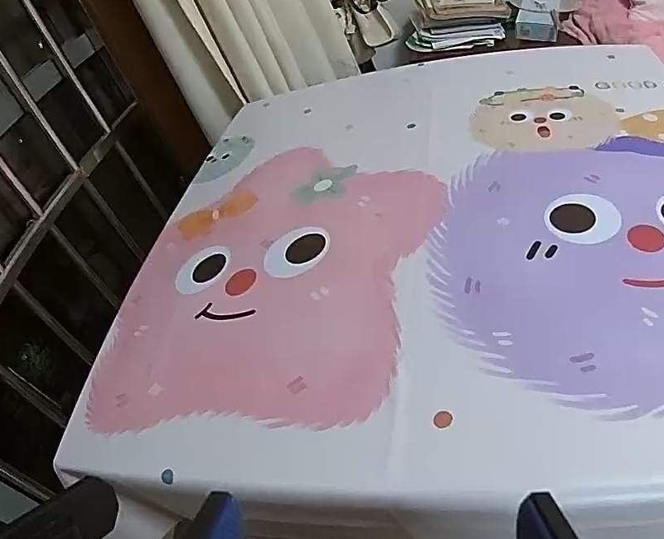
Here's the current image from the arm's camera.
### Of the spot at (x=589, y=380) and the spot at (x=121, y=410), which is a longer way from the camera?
The spot at (x=121, y=410)

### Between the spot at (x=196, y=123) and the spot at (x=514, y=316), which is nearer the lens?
The spot at (x=514, y=316)

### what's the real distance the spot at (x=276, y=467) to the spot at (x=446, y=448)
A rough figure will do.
About 12 cm

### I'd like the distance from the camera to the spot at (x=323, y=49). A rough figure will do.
About 104 cm

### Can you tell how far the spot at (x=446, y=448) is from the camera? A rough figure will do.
About 29 cm

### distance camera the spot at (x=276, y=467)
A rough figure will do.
About 33 cm

